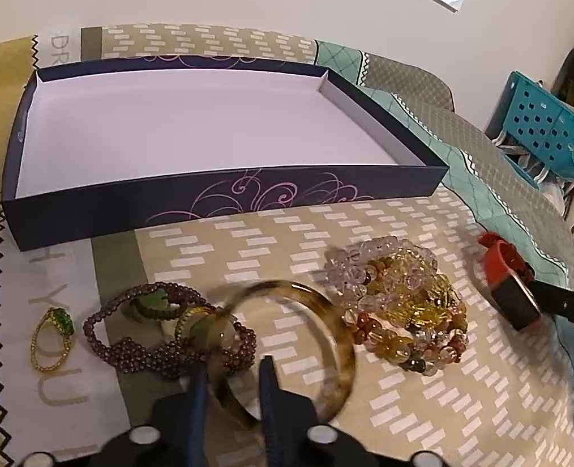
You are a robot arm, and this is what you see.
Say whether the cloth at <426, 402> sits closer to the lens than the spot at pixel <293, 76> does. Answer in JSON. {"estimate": true}
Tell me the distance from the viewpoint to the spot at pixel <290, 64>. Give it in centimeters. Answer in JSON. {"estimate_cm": 33.9}
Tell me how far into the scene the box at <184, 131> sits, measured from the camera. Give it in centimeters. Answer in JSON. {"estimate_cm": 23.4}
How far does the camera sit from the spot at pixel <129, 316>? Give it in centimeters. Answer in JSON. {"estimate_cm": 12.8}
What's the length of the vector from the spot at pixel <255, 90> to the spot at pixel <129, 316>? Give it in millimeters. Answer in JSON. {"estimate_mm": 263}
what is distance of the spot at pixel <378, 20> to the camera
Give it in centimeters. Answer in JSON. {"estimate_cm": 45.7}
